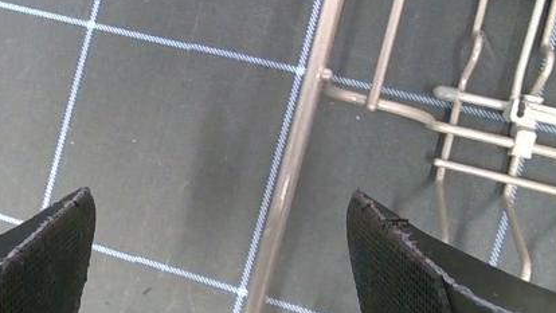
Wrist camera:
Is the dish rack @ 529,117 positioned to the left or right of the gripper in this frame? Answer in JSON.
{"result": "right"}
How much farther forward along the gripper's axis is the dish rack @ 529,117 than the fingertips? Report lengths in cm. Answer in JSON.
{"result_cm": 6.6}
